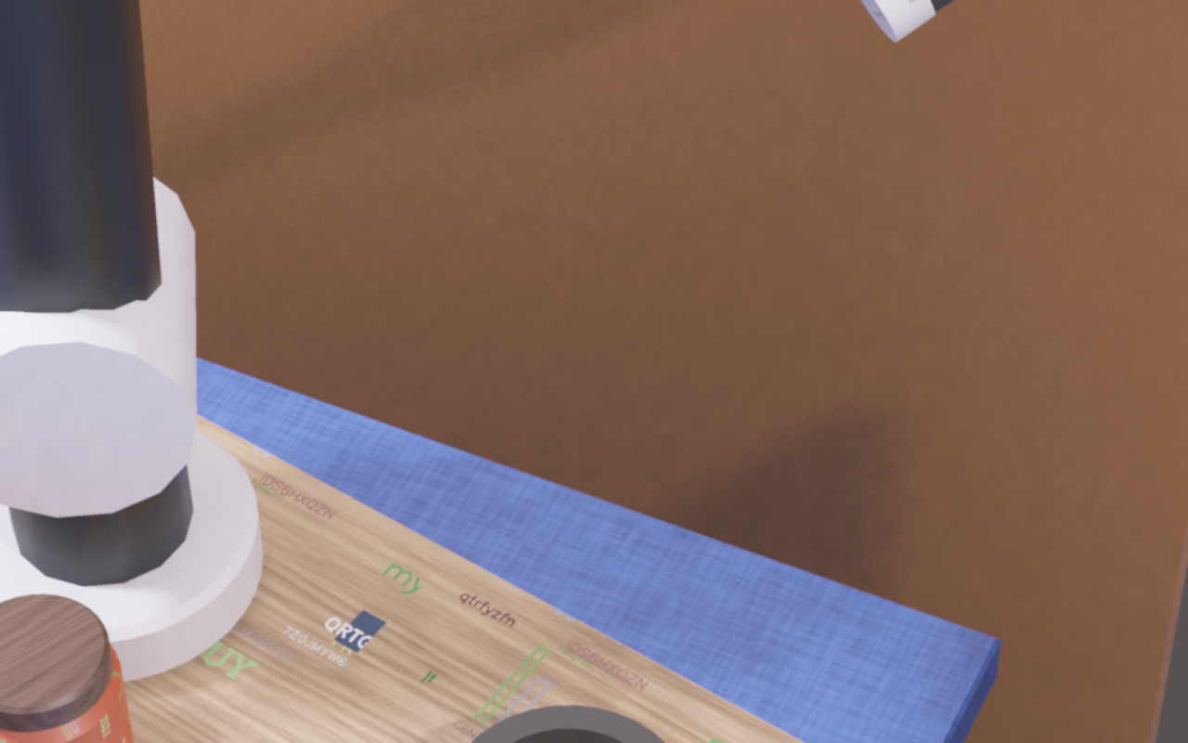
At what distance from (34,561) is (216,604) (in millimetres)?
80

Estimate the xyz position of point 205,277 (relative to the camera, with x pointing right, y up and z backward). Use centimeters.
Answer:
(-23.6, 5.7, -202.8)

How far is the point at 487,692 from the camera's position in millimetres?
1420

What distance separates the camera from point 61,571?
4.642 ft

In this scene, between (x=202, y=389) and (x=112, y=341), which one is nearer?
(x=112, y=341)

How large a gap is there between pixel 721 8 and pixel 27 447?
0.51 meters

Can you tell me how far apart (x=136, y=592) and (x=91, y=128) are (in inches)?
9.98

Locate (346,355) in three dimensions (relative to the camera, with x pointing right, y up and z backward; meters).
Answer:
(-0.150, 0.010, -2.017)

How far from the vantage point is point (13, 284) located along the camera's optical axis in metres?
1.29

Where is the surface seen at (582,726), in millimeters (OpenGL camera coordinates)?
(-5, -143, -1346)

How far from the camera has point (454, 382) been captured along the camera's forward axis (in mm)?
1987

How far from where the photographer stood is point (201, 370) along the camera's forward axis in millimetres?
1556

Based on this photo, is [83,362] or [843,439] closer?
[83,362]

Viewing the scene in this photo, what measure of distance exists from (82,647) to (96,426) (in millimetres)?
97

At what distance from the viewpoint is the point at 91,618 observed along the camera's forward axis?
1287 mm

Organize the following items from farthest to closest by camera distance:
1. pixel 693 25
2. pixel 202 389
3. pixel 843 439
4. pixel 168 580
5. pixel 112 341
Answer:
pixel 843 439 → pixel 693 25 → pixel 202 389 → pixel 168 580 → pixel 112 341

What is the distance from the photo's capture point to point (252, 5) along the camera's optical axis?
184.3 centimetres

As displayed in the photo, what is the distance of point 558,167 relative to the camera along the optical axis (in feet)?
5.97

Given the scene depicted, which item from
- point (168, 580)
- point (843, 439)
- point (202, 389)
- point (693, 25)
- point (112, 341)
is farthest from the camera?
point (843, 439)

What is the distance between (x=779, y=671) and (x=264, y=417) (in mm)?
277

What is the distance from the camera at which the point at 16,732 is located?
1268 millimetres

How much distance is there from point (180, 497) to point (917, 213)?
47.8cm

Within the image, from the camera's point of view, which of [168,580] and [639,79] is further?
[639,79]
